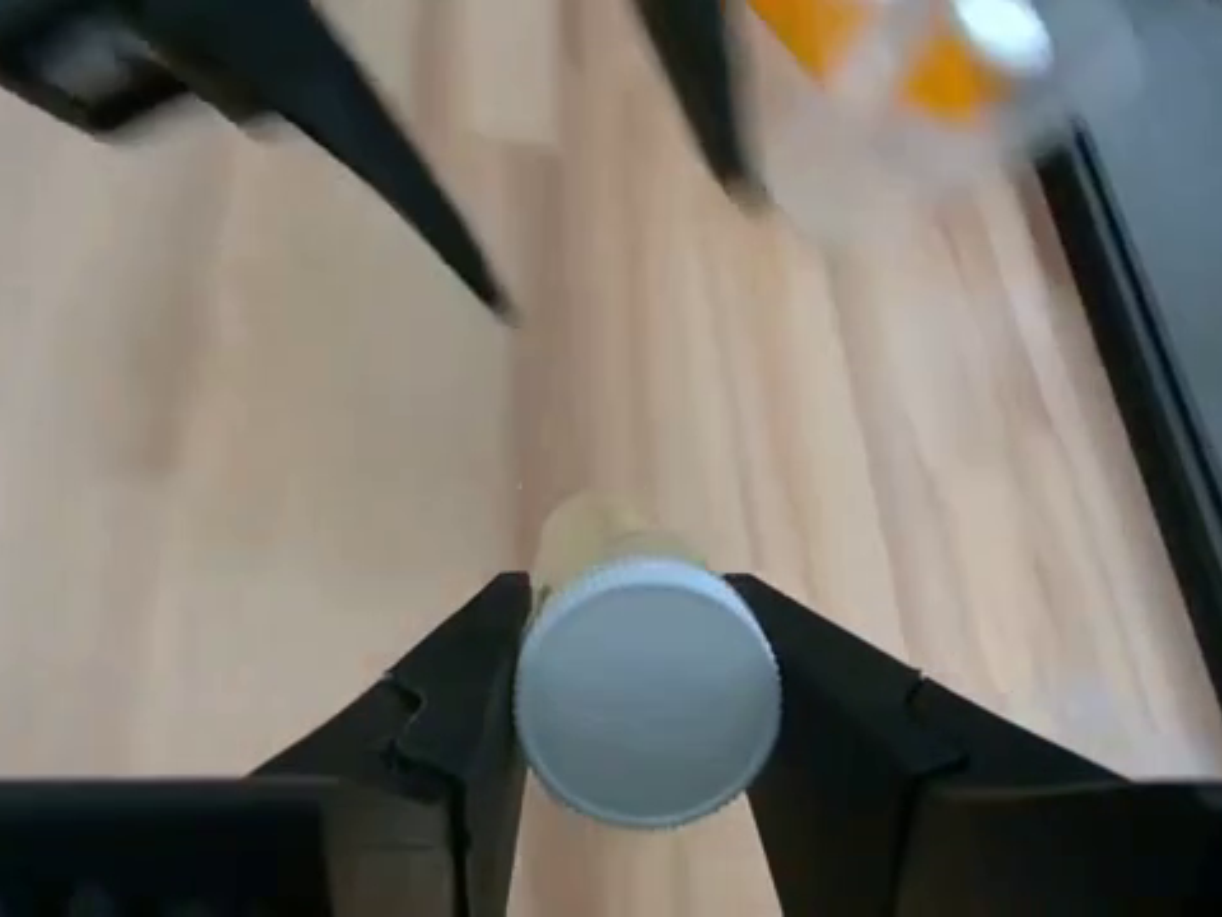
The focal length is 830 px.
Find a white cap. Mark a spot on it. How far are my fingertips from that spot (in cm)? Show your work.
Where the fingertips would meet: pixel (640, 602), depth ≈ 10.9 cm
White cap: pixel (645, 694), depth ≈ 8.2 cm
Ahead = object depth - fingertip depth = 8.2 - 10.9 = -2.7 cm
Right of the fingertips ≈ -0.2 cm
Down from the fingertips ≈ 0.5 cm
Distance = √(ahead² + right² + down²) = √((-2.7)² + (-0.2)² + 0.5²) = 2.8 cm
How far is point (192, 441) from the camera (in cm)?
27.1
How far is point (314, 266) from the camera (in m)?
0.308
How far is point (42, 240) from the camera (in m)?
0.289
